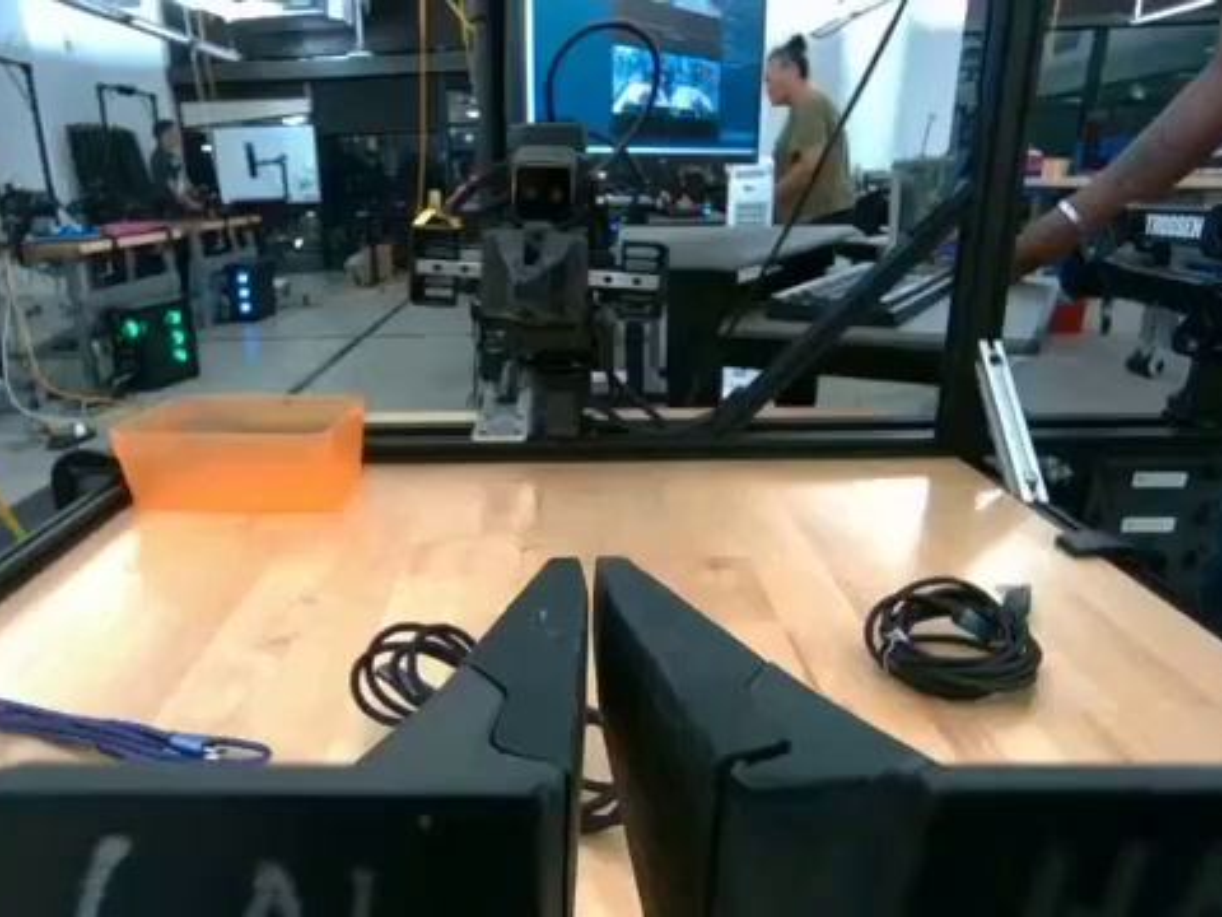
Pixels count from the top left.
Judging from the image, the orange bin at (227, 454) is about 19.0 cm long.
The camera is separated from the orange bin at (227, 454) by 64.8 cm.
